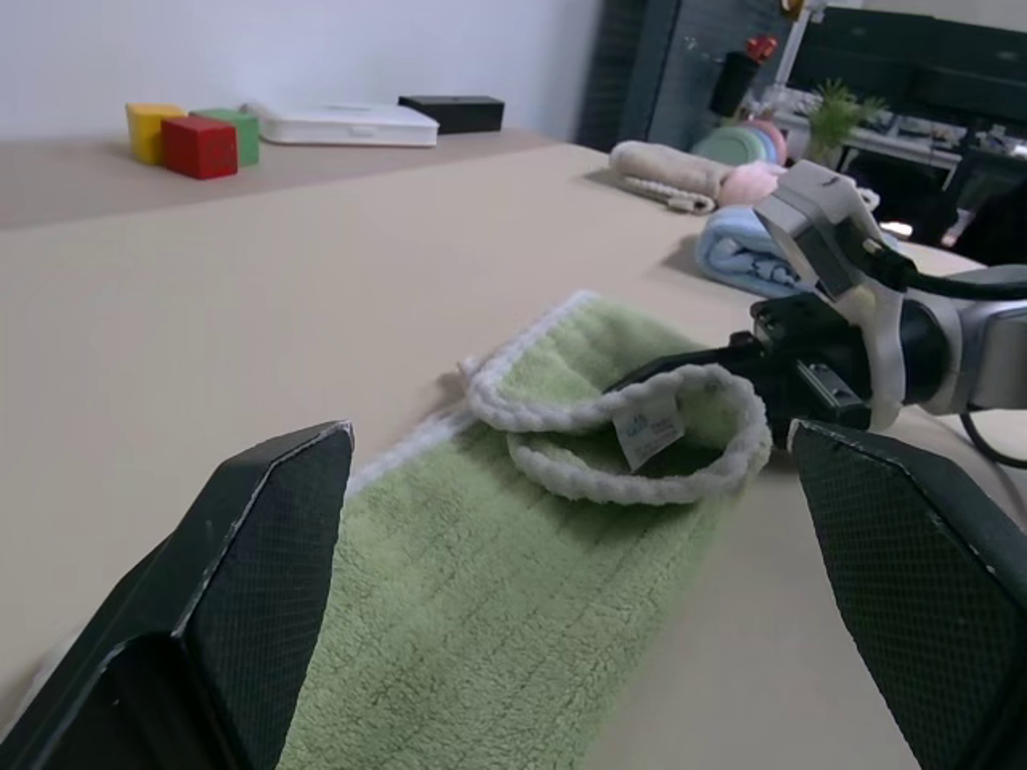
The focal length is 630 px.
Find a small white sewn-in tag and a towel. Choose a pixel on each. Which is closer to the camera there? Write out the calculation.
Small white sewn-in tag: pixel (650, 425), depth ~ 23.9 cm
Towel: pixel (661, 172), depth ~ 69.9 cm
Depths: 23.9 < 69.9
Answer: small white sewn-in tag
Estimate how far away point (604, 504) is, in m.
0.22
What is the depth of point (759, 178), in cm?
68.0
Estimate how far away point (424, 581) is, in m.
0.18
